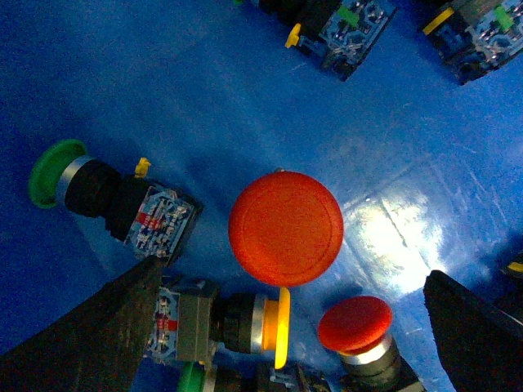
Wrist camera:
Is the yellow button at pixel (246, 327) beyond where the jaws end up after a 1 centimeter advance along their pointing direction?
yes
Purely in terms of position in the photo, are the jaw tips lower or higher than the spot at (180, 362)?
In the photo, the jaw tips appear higher than the spot at (180, 362).
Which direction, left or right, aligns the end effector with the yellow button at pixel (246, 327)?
The answer is left.
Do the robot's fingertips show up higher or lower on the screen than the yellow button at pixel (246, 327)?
The robot's fingertips are higher in the picture.
